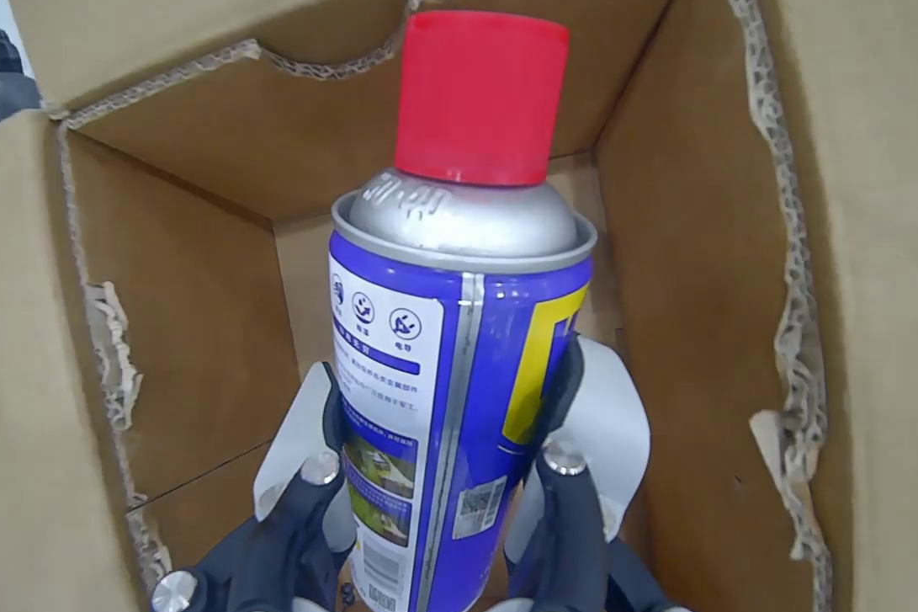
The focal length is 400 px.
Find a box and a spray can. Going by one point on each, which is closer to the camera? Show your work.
Box: pixel (114, 263), depth ≈ 15.1 cm
Spray can: pixel (462, 263), depth ≈ 7.5 cm
Comparison: 7.5 < 15.1
Answer: spray can
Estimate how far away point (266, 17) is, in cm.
11.7
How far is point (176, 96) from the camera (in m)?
0.14
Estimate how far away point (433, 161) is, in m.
0.08
